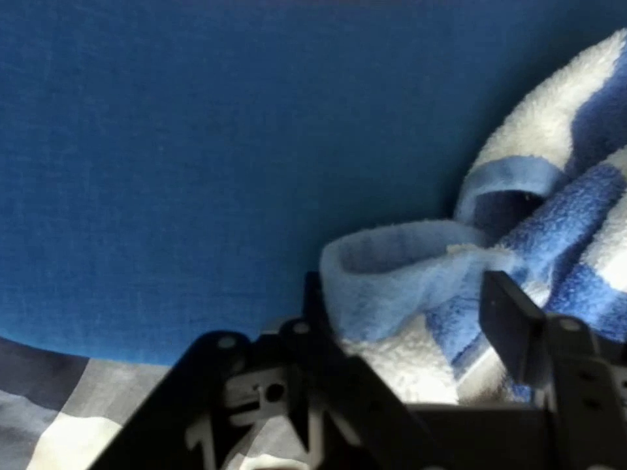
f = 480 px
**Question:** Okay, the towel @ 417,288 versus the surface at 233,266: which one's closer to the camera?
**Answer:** the towel @ 417,288

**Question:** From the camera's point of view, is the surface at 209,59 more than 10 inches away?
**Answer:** no

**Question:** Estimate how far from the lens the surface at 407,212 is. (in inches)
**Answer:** 8.0 inches

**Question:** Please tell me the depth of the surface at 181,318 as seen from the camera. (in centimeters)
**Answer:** 17.6 centimeters

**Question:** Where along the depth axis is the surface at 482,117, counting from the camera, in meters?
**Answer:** 0.213 meters

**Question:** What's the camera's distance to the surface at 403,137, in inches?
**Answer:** 7.7 inches

